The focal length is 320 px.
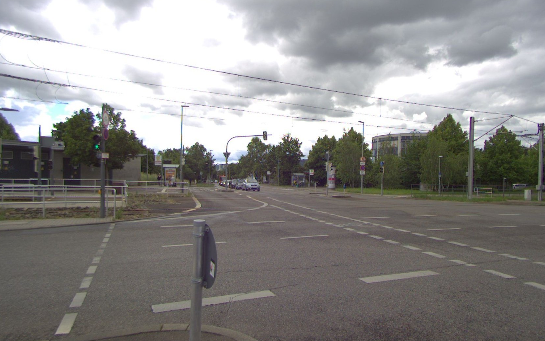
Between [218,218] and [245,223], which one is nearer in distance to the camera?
[245,223]

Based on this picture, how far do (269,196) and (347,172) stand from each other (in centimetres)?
3205

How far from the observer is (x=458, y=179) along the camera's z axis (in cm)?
5536

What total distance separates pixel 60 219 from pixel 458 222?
1404 cm

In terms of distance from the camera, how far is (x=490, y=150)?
57.3 m

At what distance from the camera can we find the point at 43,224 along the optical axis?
9.24 metres

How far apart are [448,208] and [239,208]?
40.4ft

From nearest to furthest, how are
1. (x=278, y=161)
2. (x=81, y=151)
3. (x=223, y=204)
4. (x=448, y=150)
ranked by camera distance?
1. (x=223, y=204)
2. (x=81, y=151)
3. (x=448, y=150)
4. (x=278, y=161)

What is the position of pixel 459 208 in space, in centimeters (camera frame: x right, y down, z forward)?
(1065, 210, 1881)

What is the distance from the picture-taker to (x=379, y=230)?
9595 millimetres

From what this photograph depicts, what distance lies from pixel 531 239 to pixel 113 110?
99.1 feet

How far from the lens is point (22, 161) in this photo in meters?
25.9

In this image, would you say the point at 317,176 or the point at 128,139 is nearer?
the point at 128,139

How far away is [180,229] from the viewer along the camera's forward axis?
904 centimetres

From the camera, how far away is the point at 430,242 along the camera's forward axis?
8043 millimetres

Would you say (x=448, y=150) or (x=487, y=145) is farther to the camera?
(x=487, y=145)

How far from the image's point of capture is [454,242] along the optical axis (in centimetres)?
814

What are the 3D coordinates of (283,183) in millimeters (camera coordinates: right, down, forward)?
(2270, 2780, 70392)

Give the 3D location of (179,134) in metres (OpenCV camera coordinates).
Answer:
(-9.16, -3.41, 31.60)

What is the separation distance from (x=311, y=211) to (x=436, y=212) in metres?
6.47

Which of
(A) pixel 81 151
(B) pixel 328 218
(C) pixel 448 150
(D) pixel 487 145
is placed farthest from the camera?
(D) pixel 487 145

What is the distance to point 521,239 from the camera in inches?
353

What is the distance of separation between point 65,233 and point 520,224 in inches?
589
